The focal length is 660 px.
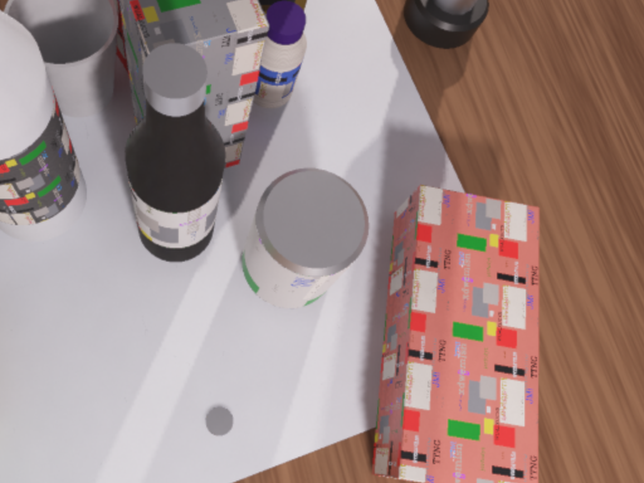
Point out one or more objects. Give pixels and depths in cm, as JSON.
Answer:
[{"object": "can", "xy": [303, 237], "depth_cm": 41.8}, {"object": "bottle", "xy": [175, 157], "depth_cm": 35.0}]

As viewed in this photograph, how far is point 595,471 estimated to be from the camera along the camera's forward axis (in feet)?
1.735

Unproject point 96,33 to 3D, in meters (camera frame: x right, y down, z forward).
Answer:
(-0.179, -0.165, 0.502)

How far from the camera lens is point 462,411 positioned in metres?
0.453

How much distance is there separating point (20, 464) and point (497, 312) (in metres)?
0.347

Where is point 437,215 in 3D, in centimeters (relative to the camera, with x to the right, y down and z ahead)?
(8.3, -1.9, 49.3)

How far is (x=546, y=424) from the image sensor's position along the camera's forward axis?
0.532 meters

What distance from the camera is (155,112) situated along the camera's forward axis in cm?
31.5

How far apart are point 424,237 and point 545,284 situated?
142 mm

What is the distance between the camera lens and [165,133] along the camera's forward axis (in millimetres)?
330

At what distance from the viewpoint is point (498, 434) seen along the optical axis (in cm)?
45.4

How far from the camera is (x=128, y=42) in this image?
1.336ft

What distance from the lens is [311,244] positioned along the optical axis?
41.7 centimetres
